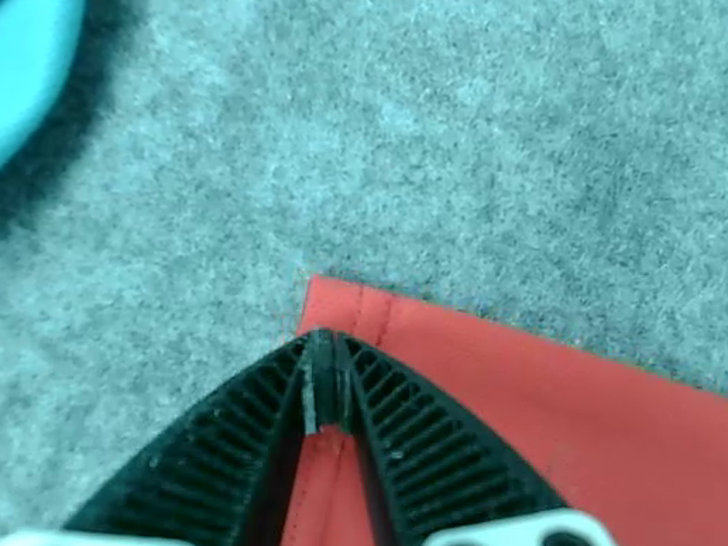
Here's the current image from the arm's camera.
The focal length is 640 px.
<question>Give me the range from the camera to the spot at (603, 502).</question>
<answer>5.9 inches</answer>
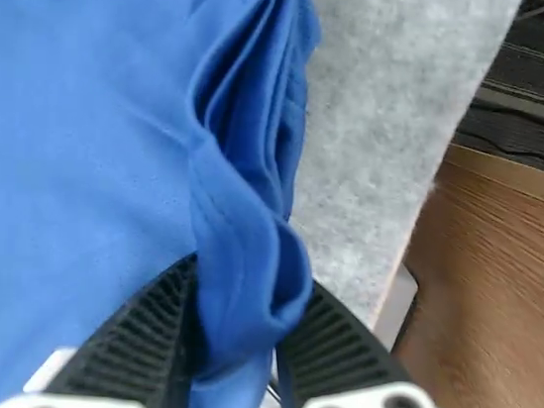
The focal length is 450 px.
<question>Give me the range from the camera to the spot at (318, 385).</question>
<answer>3.4 inches</answer>
